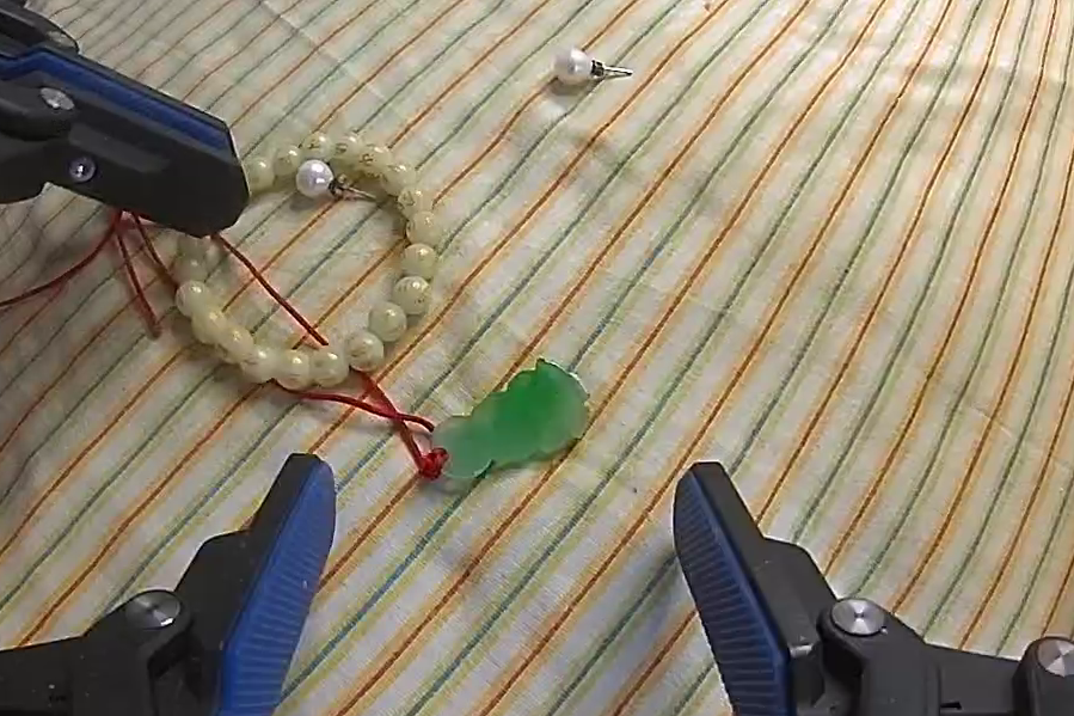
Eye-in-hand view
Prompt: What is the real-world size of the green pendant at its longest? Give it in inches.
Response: approx. 1.3 in

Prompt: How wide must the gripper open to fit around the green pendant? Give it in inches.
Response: approx. 0.6 in

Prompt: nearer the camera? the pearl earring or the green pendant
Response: the green pendant

